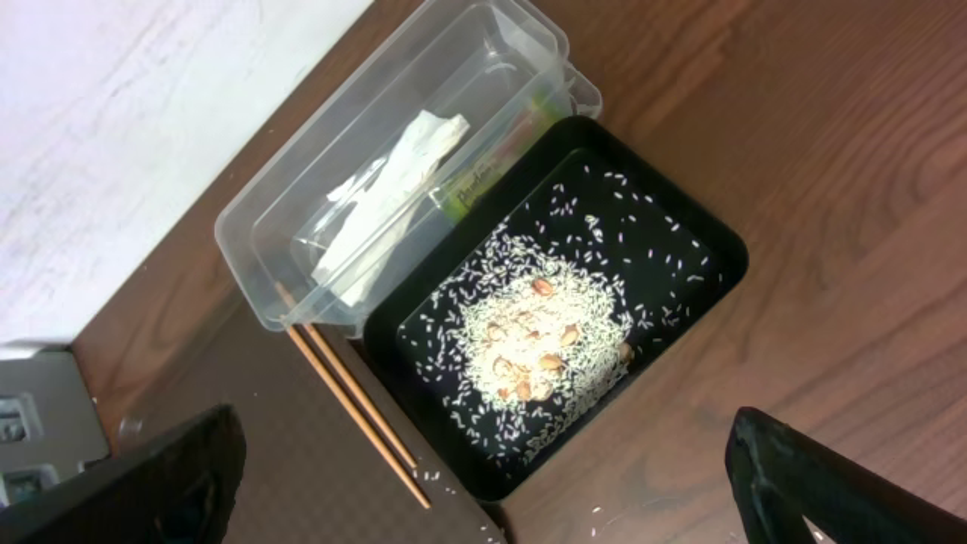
Measured left/right from the fingertips, the black tray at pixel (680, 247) sits 156 mm right.
The approach depth from the fingertips to the black tray is about 285 mm.
